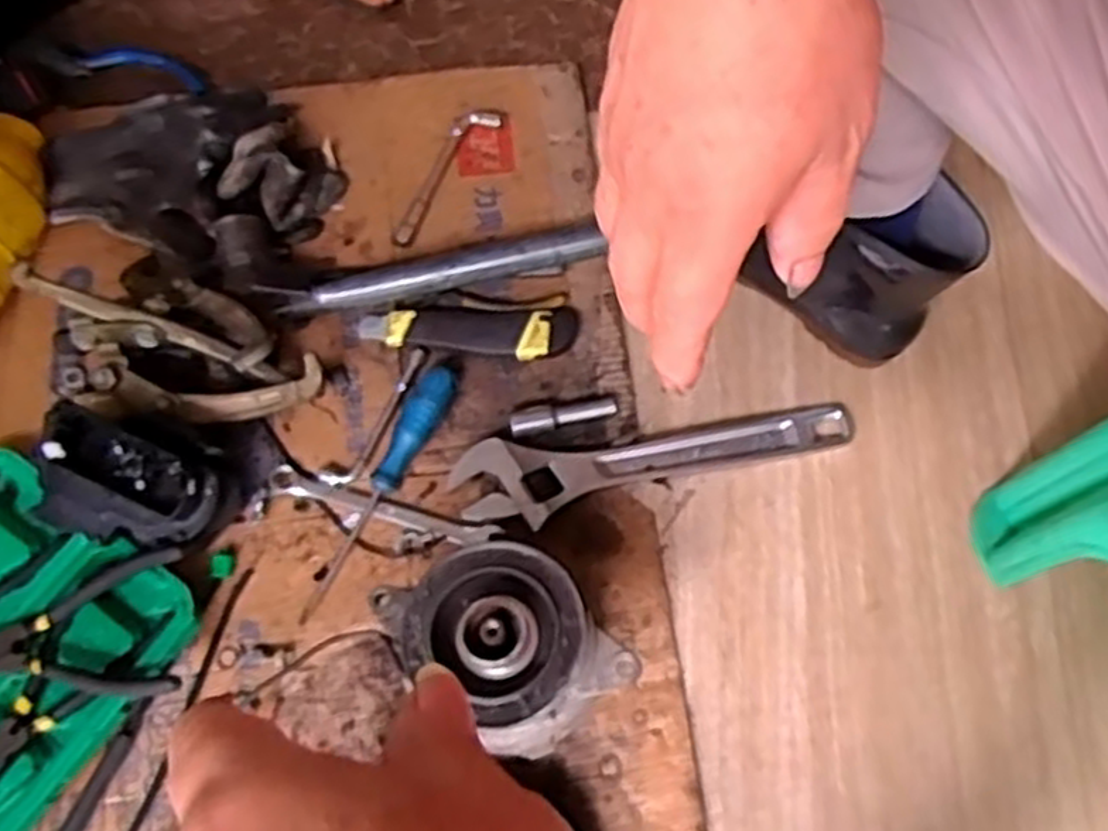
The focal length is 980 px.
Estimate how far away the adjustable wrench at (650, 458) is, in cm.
69.9
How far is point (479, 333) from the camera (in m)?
0.725
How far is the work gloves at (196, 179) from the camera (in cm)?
76.9
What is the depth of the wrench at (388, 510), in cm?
67.9
